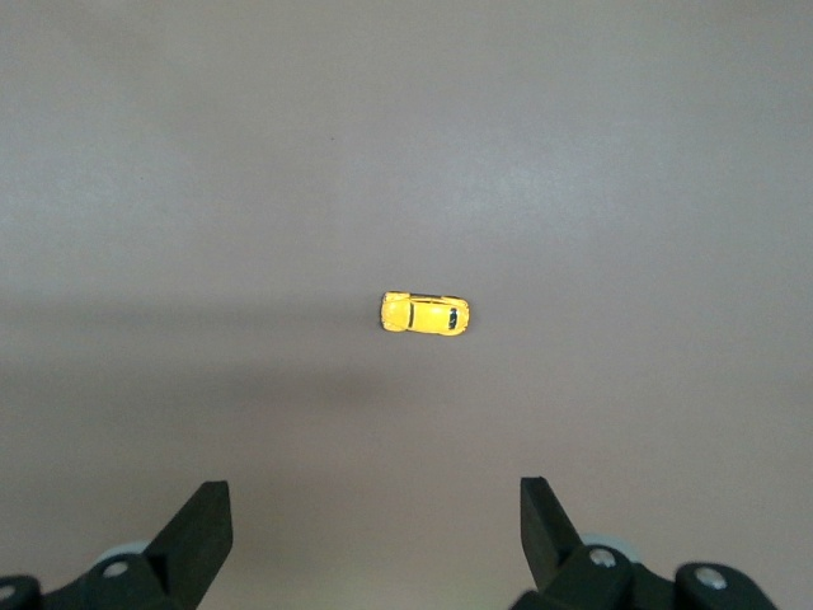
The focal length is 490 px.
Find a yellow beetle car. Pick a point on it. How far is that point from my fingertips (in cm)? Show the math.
Where the fingertips would meet: at (377, 486), depth ≈ 16.4 cm
Yellow beetle car: at (430, 314), depth ≈ 57.0 cm
Forward = object depth − fingertip depth = 57.0 − 16.4 = 40.6 cm
Right of the fingertips ≈ 3.4 cm
Down from the fingertips ≈ -5.1 cm
Distance = √(forward² + right² + down²) = √(40.6² + 3.4² + (-5.1)²) = 41.1 cm
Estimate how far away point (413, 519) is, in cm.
65.2
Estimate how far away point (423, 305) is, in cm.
57.1
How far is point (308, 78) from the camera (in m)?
0.584
